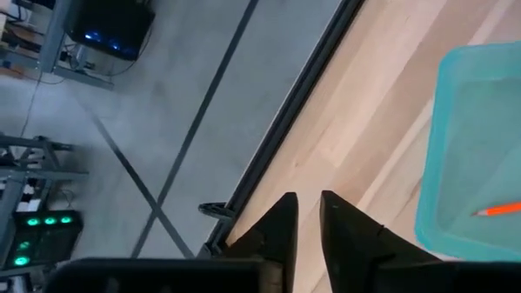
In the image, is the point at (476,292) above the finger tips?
No.
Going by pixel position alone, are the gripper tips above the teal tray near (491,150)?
No.
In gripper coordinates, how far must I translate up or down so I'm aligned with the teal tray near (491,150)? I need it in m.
Move the gripper 0.035 meters down.
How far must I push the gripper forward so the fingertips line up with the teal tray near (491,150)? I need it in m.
Around 0.178 meters to go.
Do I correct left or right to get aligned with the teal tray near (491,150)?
Right, I think.
